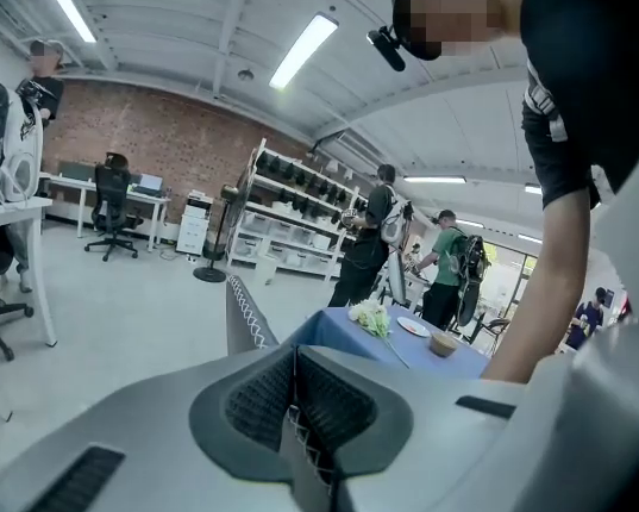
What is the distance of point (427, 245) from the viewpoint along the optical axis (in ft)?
19.25

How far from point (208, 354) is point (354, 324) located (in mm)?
1014

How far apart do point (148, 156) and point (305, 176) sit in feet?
9.10

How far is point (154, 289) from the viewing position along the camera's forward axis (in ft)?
4.18

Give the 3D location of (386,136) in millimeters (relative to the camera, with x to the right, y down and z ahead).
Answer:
(1278, -2194, 2938)

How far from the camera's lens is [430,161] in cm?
320.5

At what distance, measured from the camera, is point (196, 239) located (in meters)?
2.39

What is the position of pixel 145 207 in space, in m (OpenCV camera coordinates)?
(-2.853, -0.832, 2.133)

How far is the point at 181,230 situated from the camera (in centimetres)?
222.3

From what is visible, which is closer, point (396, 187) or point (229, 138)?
point (229, 138)

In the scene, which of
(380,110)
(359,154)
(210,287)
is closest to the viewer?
(210,287)

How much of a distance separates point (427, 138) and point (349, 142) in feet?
4.63

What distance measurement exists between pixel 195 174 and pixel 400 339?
11.557ft

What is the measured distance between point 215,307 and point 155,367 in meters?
0.83

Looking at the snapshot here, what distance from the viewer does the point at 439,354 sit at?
0.59m

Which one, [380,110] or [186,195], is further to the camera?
[186,195]

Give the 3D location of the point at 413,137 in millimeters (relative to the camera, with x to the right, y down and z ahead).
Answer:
(1678, -2035, 2683)

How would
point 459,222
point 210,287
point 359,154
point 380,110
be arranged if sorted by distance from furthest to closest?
point 459,222, point 359,154, point 380,110, point 210,287

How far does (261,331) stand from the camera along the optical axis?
142 mm

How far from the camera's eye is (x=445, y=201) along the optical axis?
477.2 cm

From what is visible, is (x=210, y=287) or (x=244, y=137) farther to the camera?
(x=244, y=137)

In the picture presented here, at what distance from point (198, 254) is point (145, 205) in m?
1.30

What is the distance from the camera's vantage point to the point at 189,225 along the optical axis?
2280 millimetres
